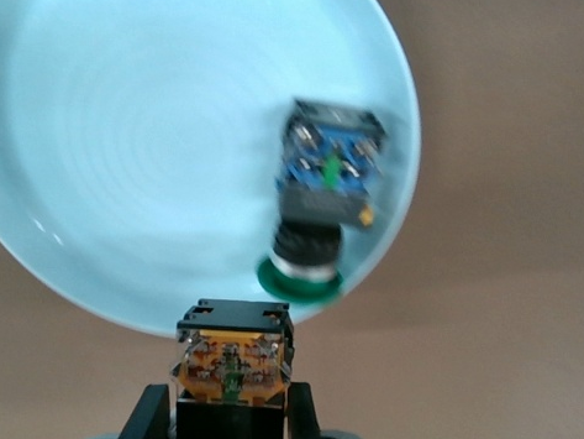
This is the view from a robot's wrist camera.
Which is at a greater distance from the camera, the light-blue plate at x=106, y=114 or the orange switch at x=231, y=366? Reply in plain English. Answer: It's the light-blue plate.
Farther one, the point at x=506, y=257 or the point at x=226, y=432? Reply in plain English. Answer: The point at x=506, y=257 lies farther out.
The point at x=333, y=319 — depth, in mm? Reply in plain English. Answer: Approximately 252 mm.
